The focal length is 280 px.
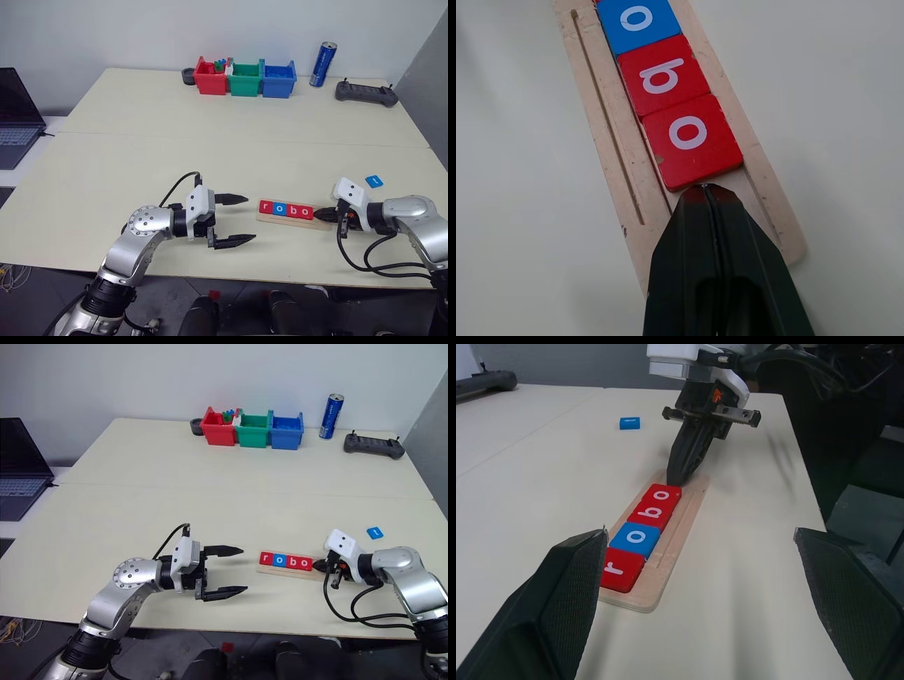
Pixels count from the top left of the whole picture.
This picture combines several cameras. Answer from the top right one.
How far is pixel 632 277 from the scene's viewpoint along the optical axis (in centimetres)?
10.0

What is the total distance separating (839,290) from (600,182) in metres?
0.097

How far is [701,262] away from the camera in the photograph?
2.40 inches

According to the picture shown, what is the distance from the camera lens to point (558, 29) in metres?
0.134

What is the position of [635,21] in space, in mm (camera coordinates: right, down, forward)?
(-18, -65, 122)

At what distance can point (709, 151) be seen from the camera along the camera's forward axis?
0.103 meters

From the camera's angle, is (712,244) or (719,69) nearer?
(712,244)

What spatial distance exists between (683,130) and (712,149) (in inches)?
0.53

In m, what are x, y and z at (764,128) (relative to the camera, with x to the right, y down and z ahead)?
(0.037, -0.016, 0.114)

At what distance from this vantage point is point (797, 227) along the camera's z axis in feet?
0.319

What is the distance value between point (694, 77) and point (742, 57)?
0.093 feet

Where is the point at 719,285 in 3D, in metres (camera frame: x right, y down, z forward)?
(0.009, 0.026, 0.059)

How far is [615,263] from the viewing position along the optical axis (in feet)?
0.335

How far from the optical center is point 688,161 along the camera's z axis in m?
0.102

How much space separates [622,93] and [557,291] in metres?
0.081

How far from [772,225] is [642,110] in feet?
0.215

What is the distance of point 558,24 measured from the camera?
0.443 feet

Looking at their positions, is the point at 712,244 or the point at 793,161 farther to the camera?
the point at 793,161

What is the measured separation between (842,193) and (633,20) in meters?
0.114

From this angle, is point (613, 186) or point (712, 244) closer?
point (712, 244)

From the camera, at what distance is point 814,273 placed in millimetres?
98
